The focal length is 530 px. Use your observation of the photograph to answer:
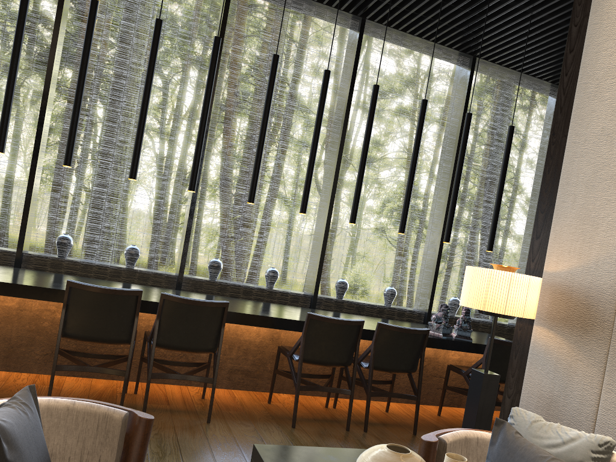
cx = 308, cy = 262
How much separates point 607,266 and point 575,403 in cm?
66

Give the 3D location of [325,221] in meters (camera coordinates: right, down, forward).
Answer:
(0.20, -0.46, 5.98)

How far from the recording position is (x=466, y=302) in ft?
8.84

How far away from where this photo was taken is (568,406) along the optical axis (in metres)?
2.56

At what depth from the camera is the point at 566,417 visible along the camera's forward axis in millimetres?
2559

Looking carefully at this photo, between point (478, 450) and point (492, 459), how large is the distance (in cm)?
26

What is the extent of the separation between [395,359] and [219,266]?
236 cm

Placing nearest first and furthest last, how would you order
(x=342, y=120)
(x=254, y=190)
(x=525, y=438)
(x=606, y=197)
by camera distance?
(x=525, y=438) → (x=606, y=197) → (x=254, y=190) → (x=342, y=120)

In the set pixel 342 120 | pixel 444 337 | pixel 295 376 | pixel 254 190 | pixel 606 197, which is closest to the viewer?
pixel 606 197

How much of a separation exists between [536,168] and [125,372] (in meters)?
6.06

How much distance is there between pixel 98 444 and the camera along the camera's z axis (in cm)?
190

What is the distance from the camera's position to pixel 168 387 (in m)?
4.26

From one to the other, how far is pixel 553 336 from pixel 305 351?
1774mm

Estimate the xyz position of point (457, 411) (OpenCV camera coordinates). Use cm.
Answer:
(143, 143, 510)

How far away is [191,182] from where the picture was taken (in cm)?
430

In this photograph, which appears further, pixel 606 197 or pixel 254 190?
pixel 254 190

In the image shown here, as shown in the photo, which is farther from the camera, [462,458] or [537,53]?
[537,53]

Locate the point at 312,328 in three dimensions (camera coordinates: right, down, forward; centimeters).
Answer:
(3, 48, 389)

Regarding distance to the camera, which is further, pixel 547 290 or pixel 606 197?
pixel 547 290

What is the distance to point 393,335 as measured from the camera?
4082 mm

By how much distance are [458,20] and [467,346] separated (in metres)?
3.43

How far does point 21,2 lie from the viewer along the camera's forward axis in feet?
12.5

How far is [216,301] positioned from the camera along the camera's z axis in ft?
11.8
